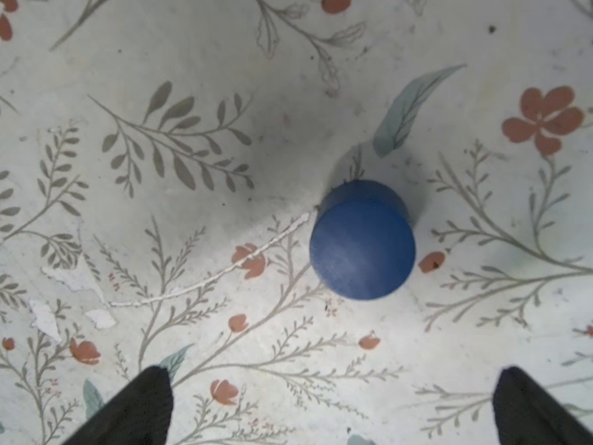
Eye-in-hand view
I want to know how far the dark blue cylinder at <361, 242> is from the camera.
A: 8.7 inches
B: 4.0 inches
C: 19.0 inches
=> B
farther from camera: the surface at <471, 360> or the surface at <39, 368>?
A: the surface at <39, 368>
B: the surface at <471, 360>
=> A
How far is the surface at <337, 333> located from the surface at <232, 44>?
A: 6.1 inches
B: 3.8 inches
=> B
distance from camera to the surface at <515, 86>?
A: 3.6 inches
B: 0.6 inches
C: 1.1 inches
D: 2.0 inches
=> A
